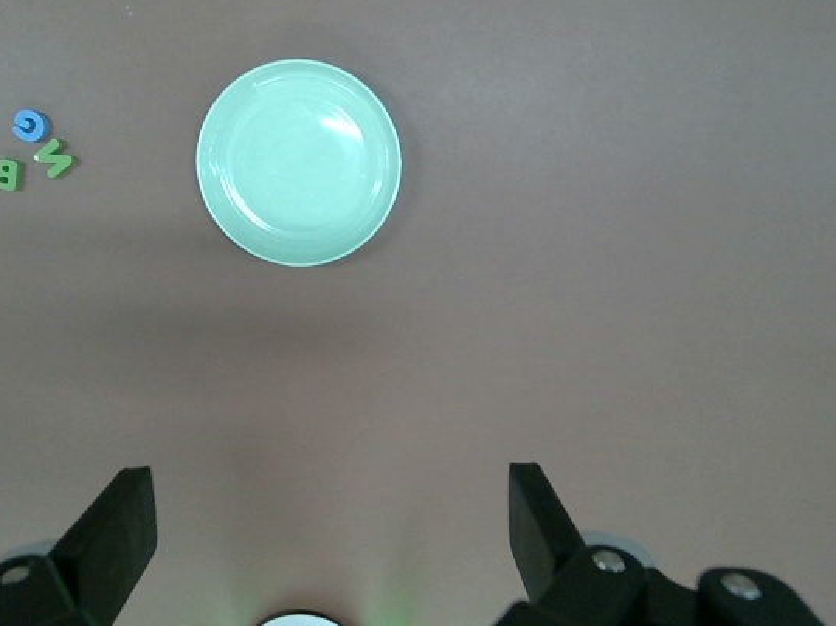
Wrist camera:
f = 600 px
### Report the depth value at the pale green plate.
60.2 cm

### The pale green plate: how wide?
19.7 cm

